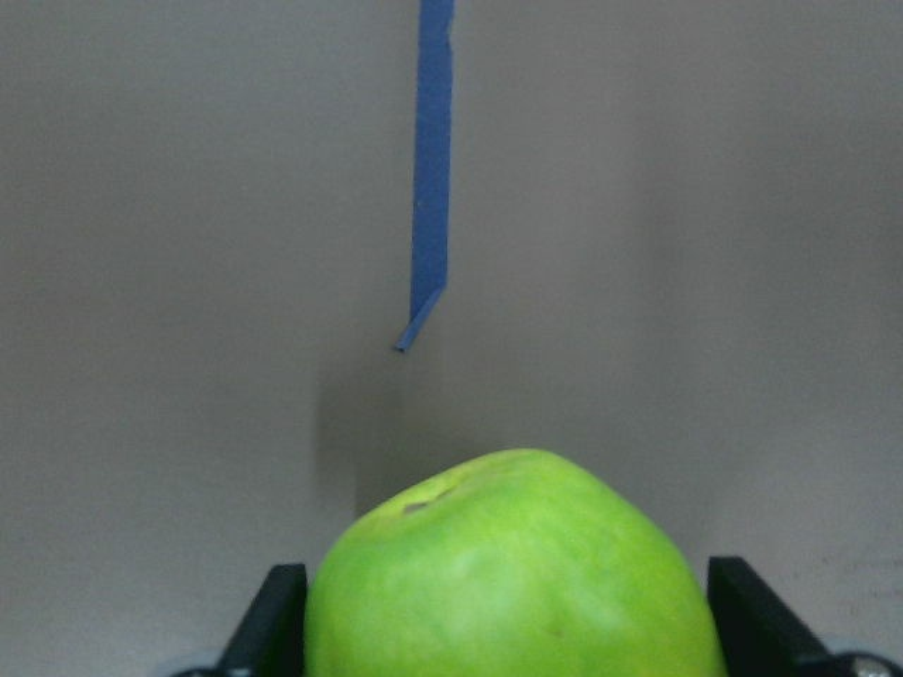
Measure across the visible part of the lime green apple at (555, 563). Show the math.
Real size: about 8.3 cm
Endpoints: (322, 563), (686, 563)
Apparent size = 686 - 322 = 364 px
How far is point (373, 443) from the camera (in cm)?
17.6
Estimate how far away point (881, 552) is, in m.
0.184
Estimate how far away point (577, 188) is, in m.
0.182
